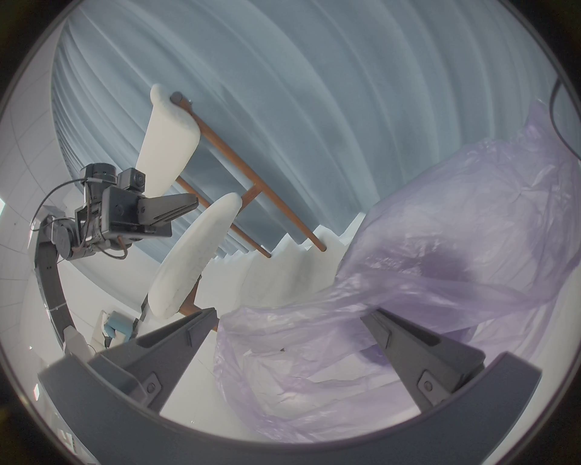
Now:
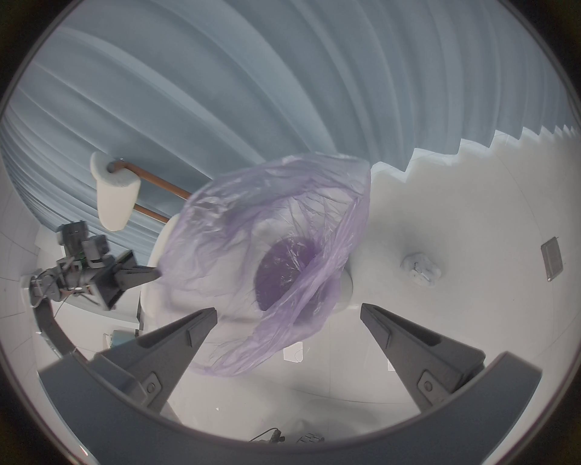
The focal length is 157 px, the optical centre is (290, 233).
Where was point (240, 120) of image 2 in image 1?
[347, 92]
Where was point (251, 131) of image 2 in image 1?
[356, 109]
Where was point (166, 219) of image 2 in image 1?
[208, 205]
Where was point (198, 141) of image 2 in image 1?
[283, 111]
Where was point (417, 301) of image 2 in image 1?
out of view
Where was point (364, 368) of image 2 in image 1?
out of view
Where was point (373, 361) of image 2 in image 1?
out of view
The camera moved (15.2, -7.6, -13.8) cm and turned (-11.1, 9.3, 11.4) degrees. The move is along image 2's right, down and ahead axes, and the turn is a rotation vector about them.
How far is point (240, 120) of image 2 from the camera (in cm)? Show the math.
In image 1: (347, 92)
Lens distortion: too large to triangulate
Estimated depth: about 34.7 cm
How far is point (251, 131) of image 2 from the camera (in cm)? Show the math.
In image 1: (356, 109)
Lens distortion: too large to triangulate
Estimated depth: about 37.8 cm
